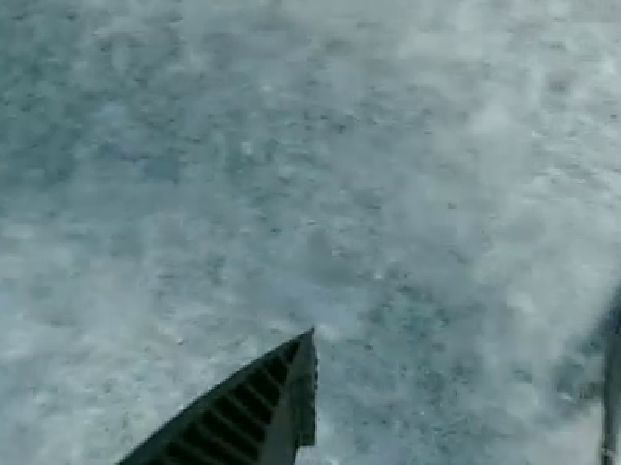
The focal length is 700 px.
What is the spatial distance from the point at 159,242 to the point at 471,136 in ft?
0.370

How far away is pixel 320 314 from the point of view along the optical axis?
0.229m

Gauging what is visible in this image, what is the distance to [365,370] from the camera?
219 millimetres

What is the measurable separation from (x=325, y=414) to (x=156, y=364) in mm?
58

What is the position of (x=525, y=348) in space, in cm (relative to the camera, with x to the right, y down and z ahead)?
(6.7, 3.6, 21.4)

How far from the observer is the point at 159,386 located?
0.753ft

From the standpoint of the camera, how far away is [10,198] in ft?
0.869

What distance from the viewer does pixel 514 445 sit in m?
0.204

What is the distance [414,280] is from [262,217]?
0.184ft

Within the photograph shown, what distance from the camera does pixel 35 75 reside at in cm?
27.7

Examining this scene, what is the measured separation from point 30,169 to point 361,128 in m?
0.122

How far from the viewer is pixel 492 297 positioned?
22.2 centimetres

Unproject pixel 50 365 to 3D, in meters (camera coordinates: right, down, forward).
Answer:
(-0.086, 0.044, 0.239)

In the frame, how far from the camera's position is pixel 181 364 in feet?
0.756

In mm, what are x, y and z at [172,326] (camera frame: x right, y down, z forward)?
(-46, 31, 236)

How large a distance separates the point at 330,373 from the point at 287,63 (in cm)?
11.7

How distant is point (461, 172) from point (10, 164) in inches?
6.46

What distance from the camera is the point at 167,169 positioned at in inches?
10.12
